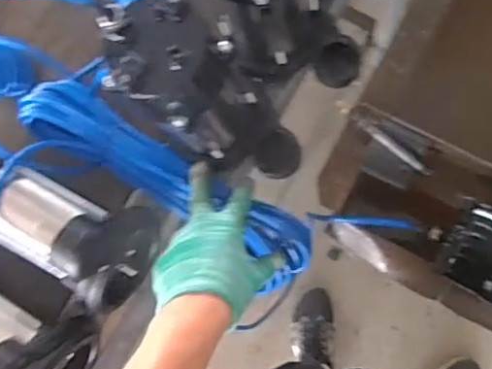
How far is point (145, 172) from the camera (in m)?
0.591
